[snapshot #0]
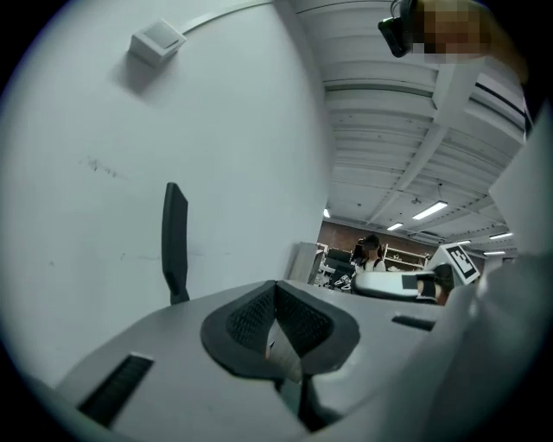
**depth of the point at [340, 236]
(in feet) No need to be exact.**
18 feet.

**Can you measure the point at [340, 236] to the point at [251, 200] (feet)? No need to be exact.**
20 feet.

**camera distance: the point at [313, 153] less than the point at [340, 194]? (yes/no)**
Yes.

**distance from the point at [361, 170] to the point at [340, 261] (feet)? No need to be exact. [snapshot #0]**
7 feet.

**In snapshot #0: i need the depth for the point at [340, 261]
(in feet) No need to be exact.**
10 feet.

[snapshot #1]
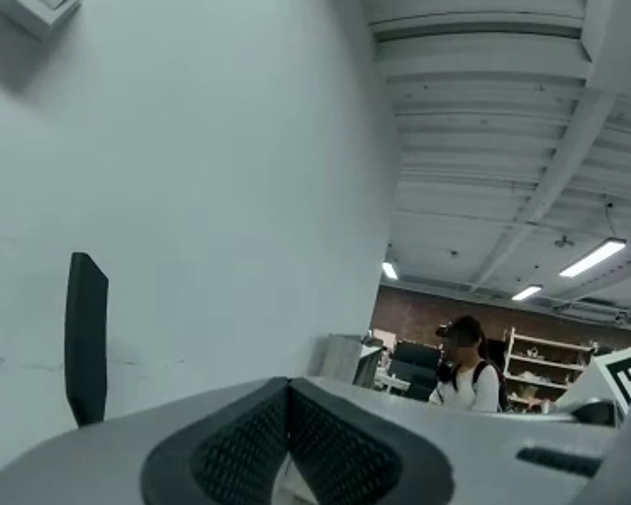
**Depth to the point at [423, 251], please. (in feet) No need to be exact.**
14 feet.

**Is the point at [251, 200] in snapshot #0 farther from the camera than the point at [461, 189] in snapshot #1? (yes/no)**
No.

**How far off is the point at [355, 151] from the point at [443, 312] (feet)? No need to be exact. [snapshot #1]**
18 feet.

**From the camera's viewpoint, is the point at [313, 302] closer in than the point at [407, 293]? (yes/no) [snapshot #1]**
Yes.

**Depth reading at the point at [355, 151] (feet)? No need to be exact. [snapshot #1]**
4 feet.

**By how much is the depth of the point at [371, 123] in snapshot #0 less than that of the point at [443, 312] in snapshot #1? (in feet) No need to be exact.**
15 feet.

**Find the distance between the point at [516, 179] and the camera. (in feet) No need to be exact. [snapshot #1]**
7 feet.

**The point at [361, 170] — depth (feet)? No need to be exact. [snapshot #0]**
7 feet.

